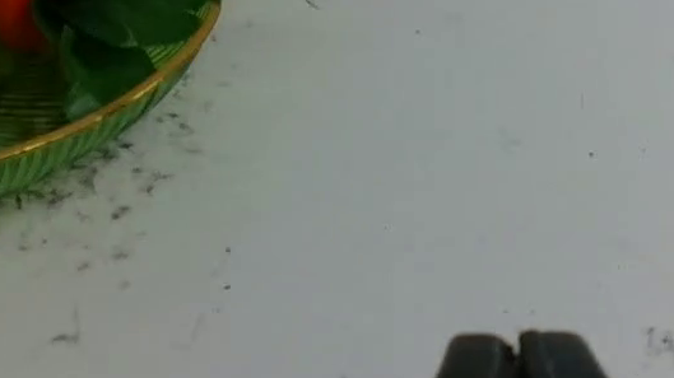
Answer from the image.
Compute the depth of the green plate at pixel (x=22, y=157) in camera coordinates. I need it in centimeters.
Roughly 32.5 cm.
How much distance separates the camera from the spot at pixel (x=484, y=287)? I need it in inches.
13.4 in.
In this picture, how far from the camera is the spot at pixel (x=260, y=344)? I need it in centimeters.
About 32.1 cm from the camera.
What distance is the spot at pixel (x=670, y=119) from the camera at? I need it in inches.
Maybe 16.3 in.
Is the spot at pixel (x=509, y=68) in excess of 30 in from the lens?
Nope.
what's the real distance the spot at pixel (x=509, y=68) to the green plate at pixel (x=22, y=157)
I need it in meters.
Around 0.190 m.
